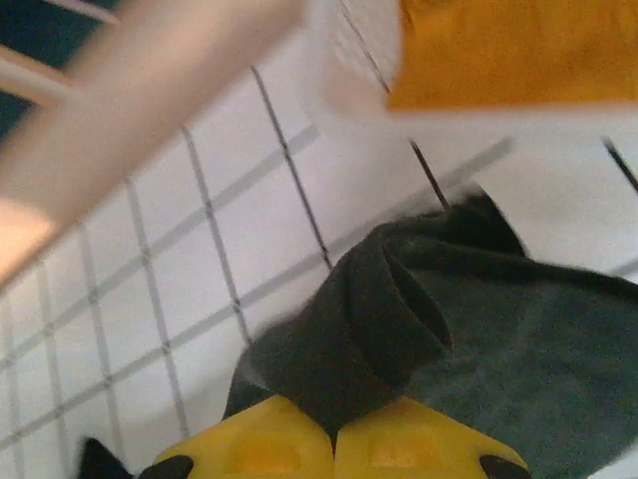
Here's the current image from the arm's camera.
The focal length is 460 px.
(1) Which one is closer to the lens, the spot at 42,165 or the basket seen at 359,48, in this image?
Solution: The basket seen at 359,48
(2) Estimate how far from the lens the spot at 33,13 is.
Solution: 0.35 metres
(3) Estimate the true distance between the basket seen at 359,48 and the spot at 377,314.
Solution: 0.22 metres
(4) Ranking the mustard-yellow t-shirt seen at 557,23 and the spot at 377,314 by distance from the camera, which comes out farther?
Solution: The mustard-yellow t-shirt seen at 557,23
